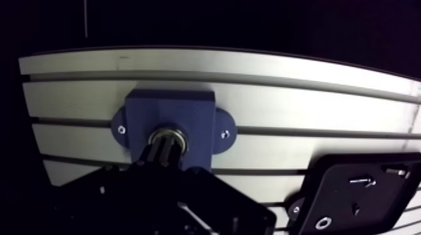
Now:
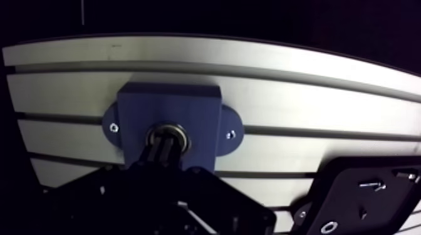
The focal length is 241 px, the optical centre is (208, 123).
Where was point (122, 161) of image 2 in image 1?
[129, 161]
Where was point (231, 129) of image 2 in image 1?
[225, 129]
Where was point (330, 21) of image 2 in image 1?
[313, 30]
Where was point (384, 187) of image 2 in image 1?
[374, 183]
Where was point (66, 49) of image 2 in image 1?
[78, 60]
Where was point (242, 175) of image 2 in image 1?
[237, 172]
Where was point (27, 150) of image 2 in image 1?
[40, 152]
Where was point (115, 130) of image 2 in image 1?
[123, 132]
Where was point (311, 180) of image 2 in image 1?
[303, 176]
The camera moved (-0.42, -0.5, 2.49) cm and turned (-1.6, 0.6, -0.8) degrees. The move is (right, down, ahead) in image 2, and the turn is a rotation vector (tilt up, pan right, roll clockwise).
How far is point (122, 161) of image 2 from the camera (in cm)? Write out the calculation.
In image 1: (129, 161)
Lens distortion: too large to triangulate
Depth ≈ 21.8 cm
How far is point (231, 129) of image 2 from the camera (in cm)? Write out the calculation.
In image 1: (225, 129)
Lens distortion: small
Corrected for the turn = (225, 129) rotated by (1.6, -0.6, 0.8) degrees = (222, 122)
Disparity in x = 222 − 231 = -9 px, too small to triangulate
Depth ≈ 19.2 cm
